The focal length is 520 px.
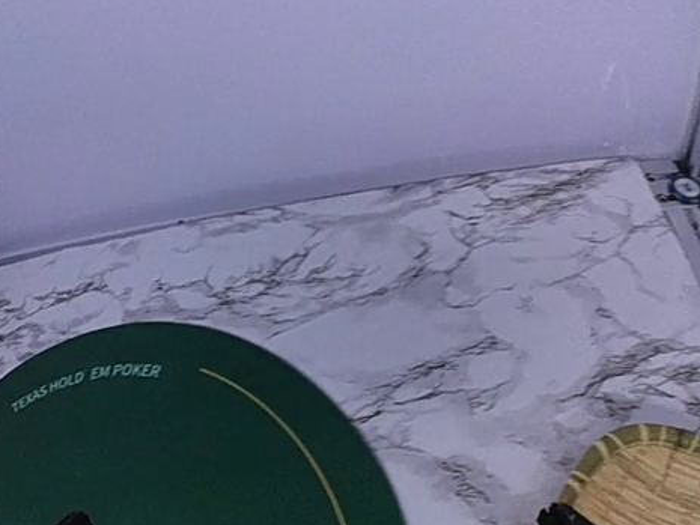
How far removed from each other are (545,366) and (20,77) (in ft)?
1.63

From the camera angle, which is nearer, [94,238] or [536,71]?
[536,71]

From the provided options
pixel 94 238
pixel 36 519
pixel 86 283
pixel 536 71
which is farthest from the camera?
pixel 94 238

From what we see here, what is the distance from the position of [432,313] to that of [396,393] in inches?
2.74

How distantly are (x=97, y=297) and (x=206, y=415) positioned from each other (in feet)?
0.65

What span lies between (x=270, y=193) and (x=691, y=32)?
42.3 cm

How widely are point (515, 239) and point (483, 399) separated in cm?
14.4

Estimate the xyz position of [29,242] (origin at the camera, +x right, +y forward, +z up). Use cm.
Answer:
(-38.9, 55.0, 2.8)

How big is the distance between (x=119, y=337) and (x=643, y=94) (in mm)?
521

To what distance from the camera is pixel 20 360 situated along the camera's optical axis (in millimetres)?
435

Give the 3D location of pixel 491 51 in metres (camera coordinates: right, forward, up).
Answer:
(0.116, 0.390, 0.171)

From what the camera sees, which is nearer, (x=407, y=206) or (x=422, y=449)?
(x=422, y=449)

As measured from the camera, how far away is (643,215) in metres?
0.40

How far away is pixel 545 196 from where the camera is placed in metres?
0.44

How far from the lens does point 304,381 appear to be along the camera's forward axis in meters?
0.36

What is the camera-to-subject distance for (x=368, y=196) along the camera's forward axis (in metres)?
0.48

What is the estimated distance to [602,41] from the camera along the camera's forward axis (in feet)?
1.23

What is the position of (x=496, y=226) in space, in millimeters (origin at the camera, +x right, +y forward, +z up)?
(123, 426, 31)

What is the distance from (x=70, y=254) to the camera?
0.52m

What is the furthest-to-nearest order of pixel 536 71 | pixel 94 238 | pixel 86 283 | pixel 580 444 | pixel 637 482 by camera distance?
pixel 94 238 > pixel 86 283 > pixel 536 71 > pixel 580 444 > pixel 637 482

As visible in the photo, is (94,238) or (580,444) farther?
(94,238)

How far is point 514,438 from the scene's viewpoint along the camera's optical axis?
308 millimetres

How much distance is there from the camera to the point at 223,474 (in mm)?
327
